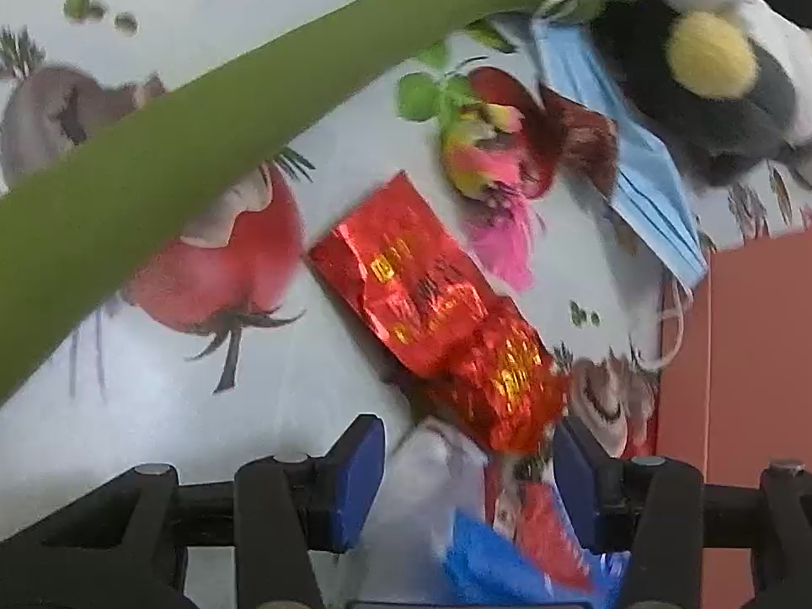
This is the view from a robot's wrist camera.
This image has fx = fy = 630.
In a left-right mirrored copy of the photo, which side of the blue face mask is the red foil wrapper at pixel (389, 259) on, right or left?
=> right
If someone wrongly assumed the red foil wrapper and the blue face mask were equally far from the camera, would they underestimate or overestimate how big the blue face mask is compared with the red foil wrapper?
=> underestimate
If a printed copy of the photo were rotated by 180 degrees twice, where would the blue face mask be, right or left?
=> right
